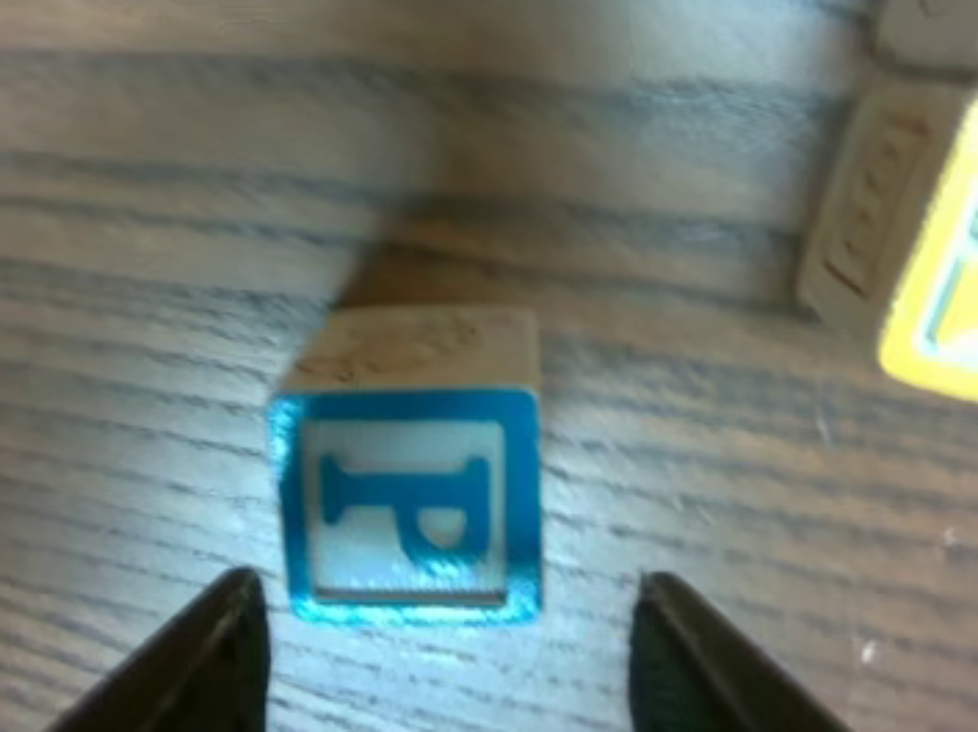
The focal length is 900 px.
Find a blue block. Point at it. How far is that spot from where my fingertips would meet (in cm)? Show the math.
Where the fingertips would meet: at (443, 621), depth ≈ 9.5 cm
Blue block: at (407, 465), depth ≈ 8.9 cm
Forward = object depth − fingertip depth = 8.9 − 9.5 = -0.6 cm
Right of the fingertips ≈ -0.4 cm
Down from the fingertips ≈ -1.8 cm
Distance = √(forward² + right² + down²) = √((-0.6)² + (-0.4)² + (-1.8)²) = 1.9 cm
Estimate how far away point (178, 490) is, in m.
0.136
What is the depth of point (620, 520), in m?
0.131
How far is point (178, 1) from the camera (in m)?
0.116
